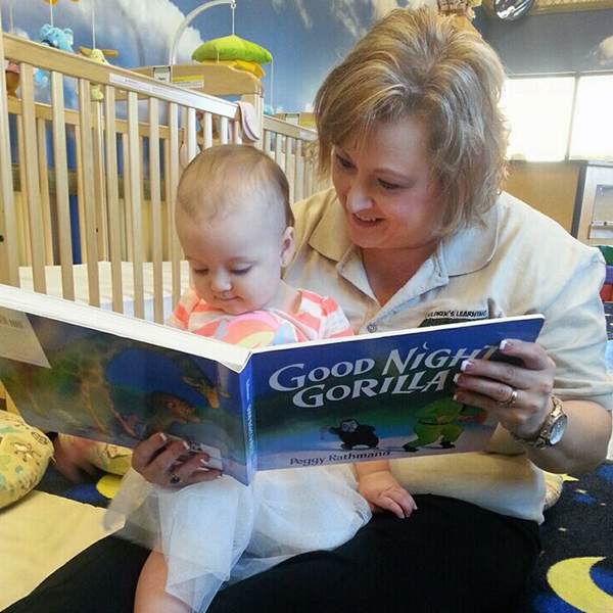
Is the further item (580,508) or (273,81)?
(273,81)

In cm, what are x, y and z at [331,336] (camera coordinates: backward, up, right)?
(-73, -4, 3)

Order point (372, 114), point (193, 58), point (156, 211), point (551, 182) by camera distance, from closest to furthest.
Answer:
point (372, 114), point (156, 211), point (193, 58), point (551, 182)

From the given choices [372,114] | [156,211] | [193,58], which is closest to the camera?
[372,114]

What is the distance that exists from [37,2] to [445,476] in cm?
207

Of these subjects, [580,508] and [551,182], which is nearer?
[580,508]

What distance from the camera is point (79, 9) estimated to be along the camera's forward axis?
211 cm

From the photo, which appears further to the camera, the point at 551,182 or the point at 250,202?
the point at 551,182

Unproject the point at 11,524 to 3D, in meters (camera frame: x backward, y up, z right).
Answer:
(-0.97, -0.36, -0.48)

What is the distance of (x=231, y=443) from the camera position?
517 mm

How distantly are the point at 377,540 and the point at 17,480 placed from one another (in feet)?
2.25

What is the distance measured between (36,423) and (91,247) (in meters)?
0.92

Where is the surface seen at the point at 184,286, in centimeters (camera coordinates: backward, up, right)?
(-205, 7, -43)

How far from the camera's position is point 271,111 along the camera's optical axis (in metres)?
2.84

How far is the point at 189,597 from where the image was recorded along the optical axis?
0.57 m

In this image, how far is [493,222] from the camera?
30.6 inches

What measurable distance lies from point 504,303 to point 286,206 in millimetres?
299

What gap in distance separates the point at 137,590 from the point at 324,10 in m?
3.61

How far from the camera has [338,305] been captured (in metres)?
0.78

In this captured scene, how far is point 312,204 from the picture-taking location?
0.95m

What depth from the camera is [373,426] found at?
0.58 m

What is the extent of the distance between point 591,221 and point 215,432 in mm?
3955

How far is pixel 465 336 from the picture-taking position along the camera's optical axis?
1.63 ft
